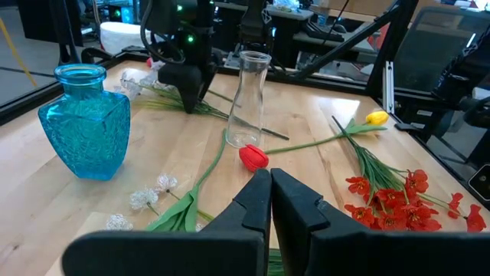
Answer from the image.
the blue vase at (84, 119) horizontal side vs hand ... left
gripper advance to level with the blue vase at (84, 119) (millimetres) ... 150
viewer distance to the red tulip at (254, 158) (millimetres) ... 343
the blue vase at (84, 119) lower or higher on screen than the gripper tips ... higher
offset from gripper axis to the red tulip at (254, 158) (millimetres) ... left by 1 and down by 84
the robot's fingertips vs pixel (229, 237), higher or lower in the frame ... higher
